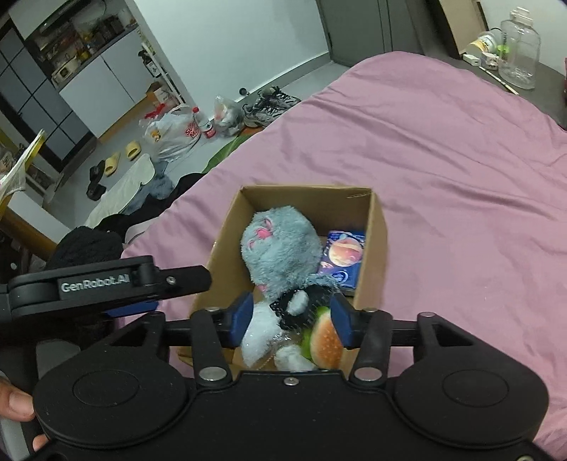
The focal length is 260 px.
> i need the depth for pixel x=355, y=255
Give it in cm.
27.9 cm.
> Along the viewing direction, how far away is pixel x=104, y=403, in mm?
37 mm.
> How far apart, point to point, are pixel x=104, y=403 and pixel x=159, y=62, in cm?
161.3 cm.
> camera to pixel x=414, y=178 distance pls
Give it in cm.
32.8 cm.
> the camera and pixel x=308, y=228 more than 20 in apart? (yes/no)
No.
